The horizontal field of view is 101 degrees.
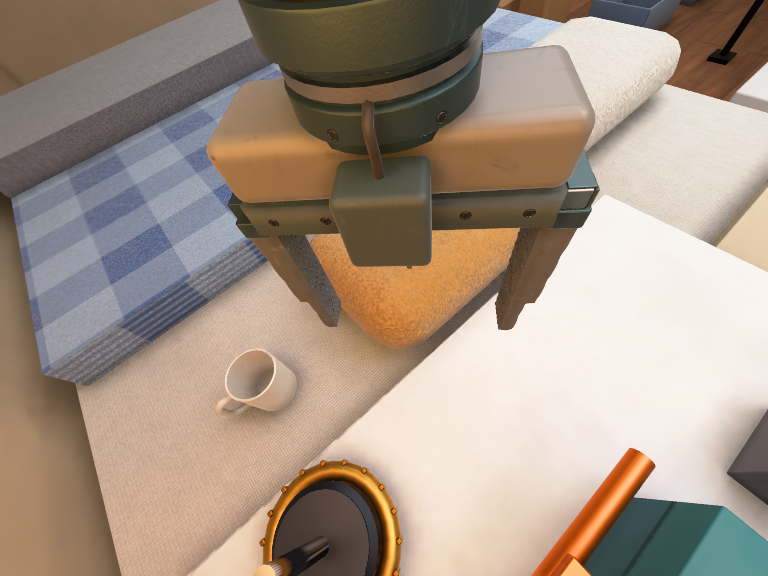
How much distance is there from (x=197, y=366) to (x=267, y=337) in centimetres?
13.3

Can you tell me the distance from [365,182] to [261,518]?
42.4cm

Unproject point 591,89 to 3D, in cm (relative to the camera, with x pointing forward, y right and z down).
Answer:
(61.4, 40.4, -38.7)

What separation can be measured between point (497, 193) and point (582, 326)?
1.301 feet

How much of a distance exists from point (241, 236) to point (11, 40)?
8.551 ft

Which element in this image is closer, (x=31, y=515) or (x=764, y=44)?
(x=31, y=515)

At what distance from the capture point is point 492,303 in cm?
46.4

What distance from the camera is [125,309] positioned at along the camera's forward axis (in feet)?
1.821

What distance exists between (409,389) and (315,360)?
0.645 feet

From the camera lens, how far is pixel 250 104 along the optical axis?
0.390ft

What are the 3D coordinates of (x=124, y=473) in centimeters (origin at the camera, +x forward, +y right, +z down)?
(49.0, -40.4, 28.8)

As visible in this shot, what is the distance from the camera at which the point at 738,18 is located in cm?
199.1

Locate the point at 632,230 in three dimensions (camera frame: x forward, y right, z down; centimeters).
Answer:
(49.5, 39.0, -9.0)

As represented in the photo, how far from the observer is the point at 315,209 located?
130mm

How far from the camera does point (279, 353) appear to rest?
0.558m

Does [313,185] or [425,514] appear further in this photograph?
[425,514]

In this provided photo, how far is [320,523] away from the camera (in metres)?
0.301

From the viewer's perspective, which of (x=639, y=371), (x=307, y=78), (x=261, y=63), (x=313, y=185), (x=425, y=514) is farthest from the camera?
(x=261, y=63)

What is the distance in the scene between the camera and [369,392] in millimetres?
501

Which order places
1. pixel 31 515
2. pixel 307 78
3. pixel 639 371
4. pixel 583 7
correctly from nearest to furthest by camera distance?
pixel 307 78 → pixel 639 371 → pixel 31 515 → pixel 583 7

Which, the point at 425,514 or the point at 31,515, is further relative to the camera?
the point at 31,515

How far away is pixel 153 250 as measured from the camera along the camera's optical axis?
0.623 metres

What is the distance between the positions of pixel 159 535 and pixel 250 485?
5.33 inches
